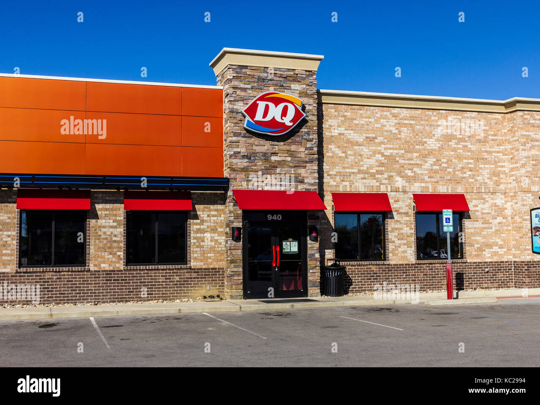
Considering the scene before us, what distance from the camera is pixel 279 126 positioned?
2095 cm

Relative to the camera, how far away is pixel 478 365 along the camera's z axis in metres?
9.33

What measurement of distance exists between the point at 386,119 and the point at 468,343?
13.1 metres

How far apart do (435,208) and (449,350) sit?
42.3ft

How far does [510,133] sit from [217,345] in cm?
1815

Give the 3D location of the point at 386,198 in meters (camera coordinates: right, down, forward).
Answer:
(4.66, -0.18, 22.58)

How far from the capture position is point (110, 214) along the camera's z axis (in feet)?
63.7

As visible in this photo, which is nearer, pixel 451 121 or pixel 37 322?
pixel 37 322

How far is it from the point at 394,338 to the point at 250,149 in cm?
1017

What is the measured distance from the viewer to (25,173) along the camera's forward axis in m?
18.6

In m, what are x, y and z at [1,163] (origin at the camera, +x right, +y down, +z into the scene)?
(-8.87, -1.30, 18.63)

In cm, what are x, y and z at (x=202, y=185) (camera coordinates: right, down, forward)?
(-239, -61, 1998)

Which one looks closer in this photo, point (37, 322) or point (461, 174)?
point (37, 322)

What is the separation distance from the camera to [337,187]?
72.9 ft

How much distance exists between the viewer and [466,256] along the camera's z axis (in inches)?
923

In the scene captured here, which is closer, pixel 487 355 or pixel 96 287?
pixel 487 355

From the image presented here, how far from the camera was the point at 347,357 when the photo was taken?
1019 cm

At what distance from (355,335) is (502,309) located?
762 centimetres

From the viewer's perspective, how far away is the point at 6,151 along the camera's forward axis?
61.4 feet
